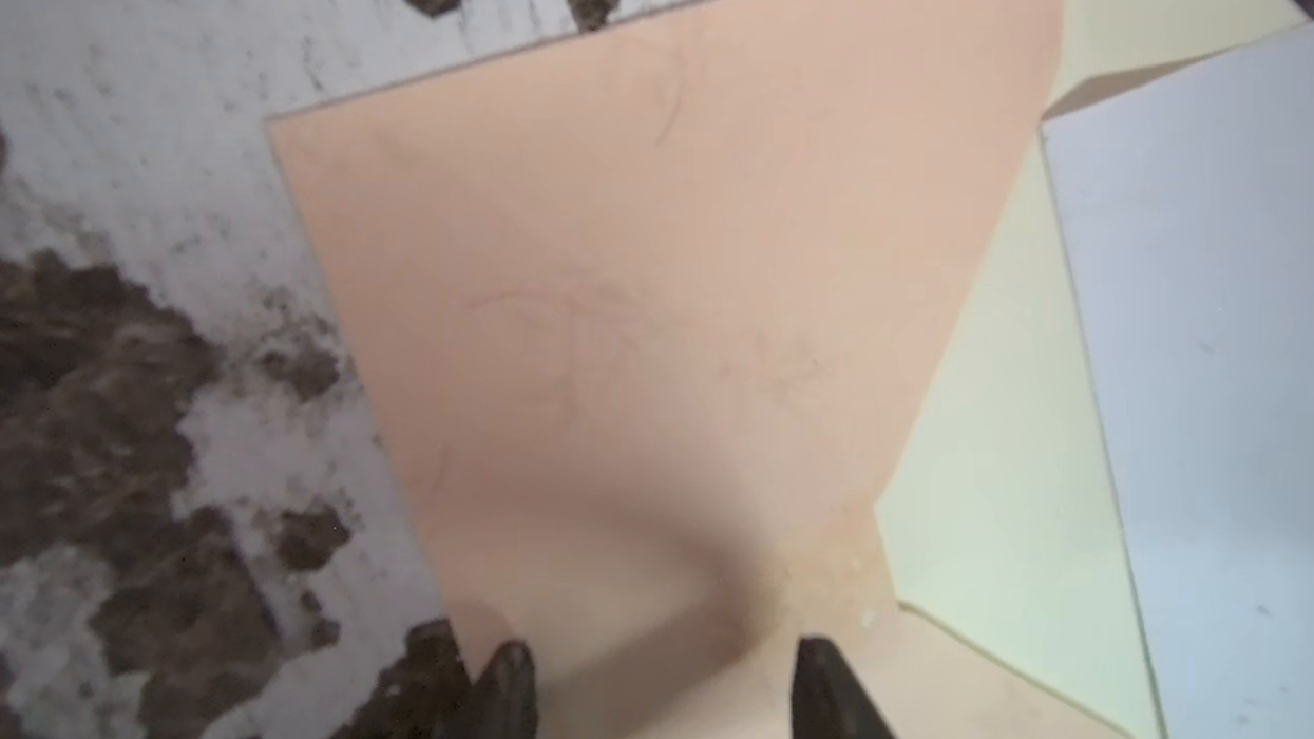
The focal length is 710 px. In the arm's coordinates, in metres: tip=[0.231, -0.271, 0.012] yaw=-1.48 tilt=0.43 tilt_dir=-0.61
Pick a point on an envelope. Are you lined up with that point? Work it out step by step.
Envelope: at (705, 311)
Where the gripper would land: (640, 647)
Offset right in the picture ≈ 0.009 m
Offset up in the picture ≈ 0.044 m
Picture right, in the arm's axes = (cos(yaw), sin(yaw)) = (cos(-1.48), sin(-1.48)) = (0.091, -0.996)
Picture up, in the arm's axes = (-sin(yaw), cos(yaw)) = (0.996, 0.091)
Move = offset right × picture right + offset up × picture up = 0.009 × (0.091, -0.996) + 0.044 × (0.996, 0.091) = (0.045, -0.005) m
Target = tip + move = (0.231, -0.271) + (0.045, -0.005) = (0.276, -0.276) m
Distance to move = √(0.045² + (-0.005)²) = 0.045 m
Lined up (within 0.02 m)? 0.045 ≥ 0.02, so no
